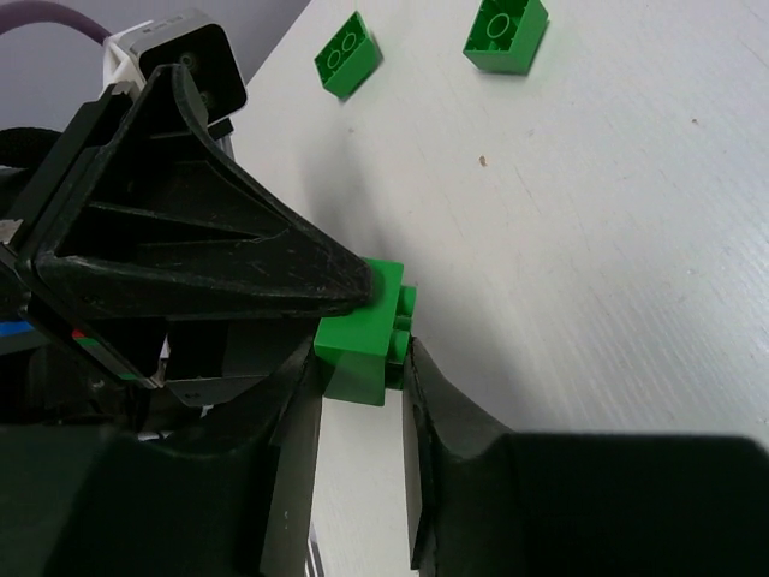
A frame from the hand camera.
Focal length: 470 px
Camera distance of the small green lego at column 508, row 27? 24.2 centimeters
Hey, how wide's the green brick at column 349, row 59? 4.7 centimeters
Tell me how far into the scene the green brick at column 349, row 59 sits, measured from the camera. 32.3 centimeters
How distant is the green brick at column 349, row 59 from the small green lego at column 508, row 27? 12.3 centimeters
